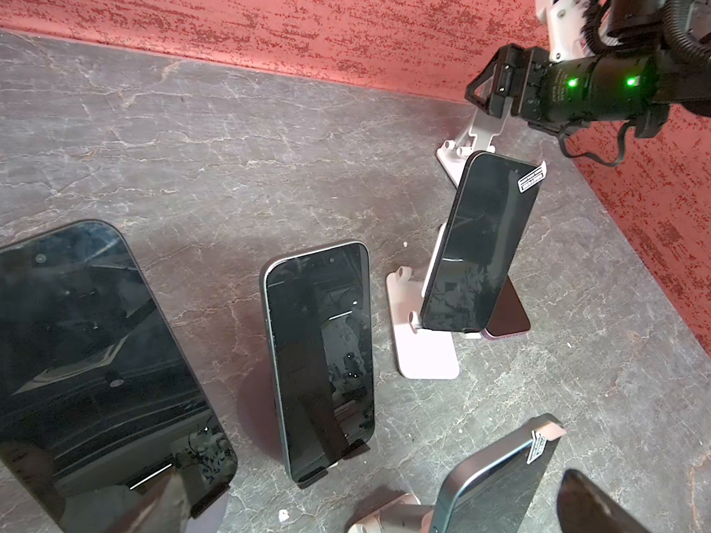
Could you estimate how far the larger phone at (57,365) is from the camera? Answer: Measured from the camera, the larger phone at (57,365) is 15.4 cm away.
Which object has the greater depth, point (414,66) or the dark lip at (354,450)? Answer: Of the two, point (414,66) and the dark lip at (354,450), the farther is point (414,66).
Which one is farther, camera-wise: point (34,290) or point (172,71)? Answer: For point (34,290) versus point (172,71), the deeper object is point (172,71).
From this vantage point, how far off is point (604,296)? Answer: Point (604,296) is at a depth of 52.0 cm.
What is the depth value of point (508,207)? Answer: The distance between the camera and point (508,207) comes out to 30.1 cm.
What's the distance to point (580,238) from the camera position? Answer: Measured from the camera, point (580,238) is 57.8 cm away.
If I'm looking through this camera, how far away is point (497,418)? Answer: Point (497,418) has a depth from the camera of 35.9 cm.
